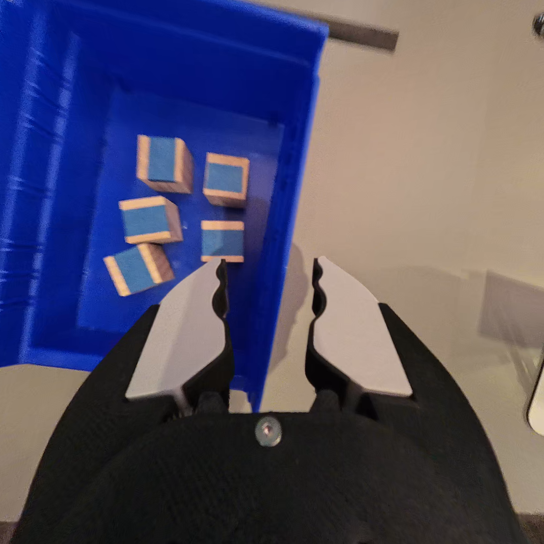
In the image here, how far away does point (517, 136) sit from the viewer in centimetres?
31.2

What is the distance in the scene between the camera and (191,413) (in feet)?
0.221

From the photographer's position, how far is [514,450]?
335 mm

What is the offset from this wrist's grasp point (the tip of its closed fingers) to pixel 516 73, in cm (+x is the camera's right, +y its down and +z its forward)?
(33.1, -26.2, 16.3)

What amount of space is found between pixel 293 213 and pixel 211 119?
17.2 centimetres

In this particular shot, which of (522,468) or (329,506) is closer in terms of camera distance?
(329,506)

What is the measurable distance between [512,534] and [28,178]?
294 millimetres

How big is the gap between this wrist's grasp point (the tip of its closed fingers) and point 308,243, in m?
0.130

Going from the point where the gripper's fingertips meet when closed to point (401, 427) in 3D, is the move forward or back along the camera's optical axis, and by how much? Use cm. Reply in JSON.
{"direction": "back", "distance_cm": 9.1}

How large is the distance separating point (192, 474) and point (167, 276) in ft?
0.697

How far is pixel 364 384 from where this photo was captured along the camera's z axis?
2.50 inches

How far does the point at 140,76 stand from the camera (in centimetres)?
21.9

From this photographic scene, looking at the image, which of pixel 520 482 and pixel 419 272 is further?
pixel 520 482

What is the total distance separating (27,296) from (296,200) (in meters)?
0.237

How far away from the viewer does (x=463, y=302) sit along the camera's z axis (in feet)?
1.044

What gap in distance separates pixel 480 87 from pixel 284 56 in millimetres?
265

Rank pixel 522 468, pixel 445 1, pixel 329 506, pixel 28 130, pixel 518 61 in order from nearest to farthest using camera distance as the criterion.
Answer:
pixel 329 506 < pixel 28 130 < pixel 445 1 < pixel 518 61 < pixel 522 468

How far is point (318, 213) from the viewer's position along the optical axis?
0.869ft

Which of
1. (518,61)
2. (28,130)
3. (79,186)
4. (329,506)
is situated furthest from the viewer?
(518,61)

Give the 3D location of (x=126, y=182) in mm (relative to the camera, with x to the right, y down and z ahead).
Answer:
(-156, -96, 244)

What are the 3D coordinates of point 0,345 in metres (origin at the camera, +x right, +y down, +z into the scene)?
(-0.214, 0.058, 0.180)

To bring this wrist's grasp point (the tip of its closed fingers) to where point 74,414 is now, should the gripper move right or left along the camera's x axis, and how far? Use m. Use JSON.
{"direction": "left", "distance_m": 0.048}

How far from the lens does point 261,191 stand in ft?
0.840

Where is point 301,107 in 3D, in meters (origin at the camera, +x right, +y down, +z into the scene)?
(0.023, -0.133, 0.184)

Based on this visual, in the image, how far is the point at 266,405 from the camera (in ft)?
0.887

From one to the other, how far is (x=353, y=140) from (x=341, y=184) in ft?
0.171

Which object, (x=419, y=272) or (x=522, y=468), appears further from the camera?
(x=522, y=468)
